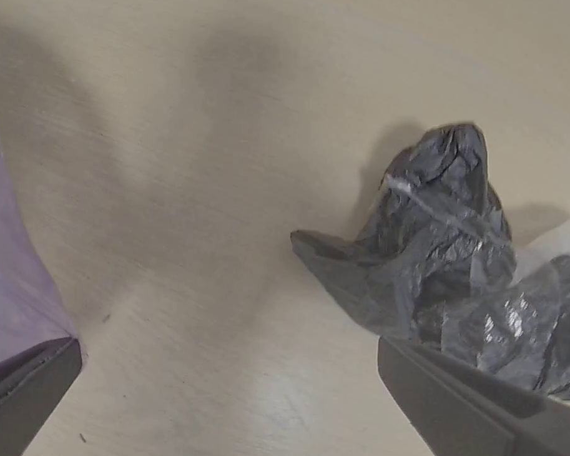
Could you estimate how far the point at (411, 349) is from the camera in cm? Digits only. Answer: 9.0
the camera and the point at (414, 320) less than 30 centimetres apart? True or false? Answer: True.
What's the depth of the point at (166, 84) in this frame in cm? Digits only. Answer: 16.7
